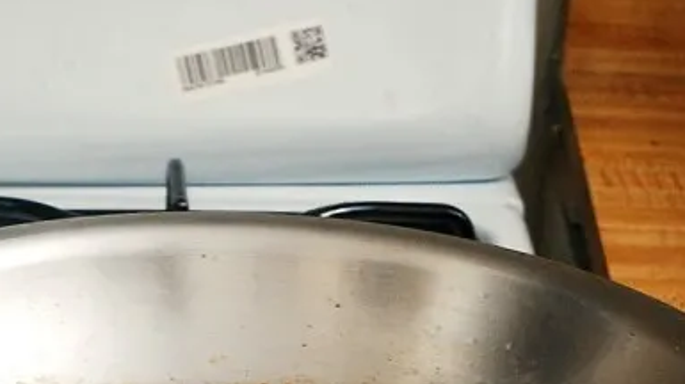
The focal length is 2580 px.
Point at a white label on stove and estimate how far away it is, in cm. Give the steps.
Pixel: (255, 59)
Endpoints: (178, 75), (328, 43)
Size in pixels = sqrt((328 - 178)^2 + (75 - 43)^2) = 153 px
Real size: about 6.0 cm
Distance from the camera = focal length * real size / size in pixels = 2580 * 6.0 / 153 = 101.2 cm
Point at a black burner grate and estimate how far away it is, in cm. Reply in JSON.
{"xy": [177, 198], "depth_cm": 98.1}
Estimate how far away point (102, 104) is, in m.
1.015
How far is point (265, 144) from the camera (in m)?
1.031
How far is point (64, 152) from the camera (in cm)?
102.7
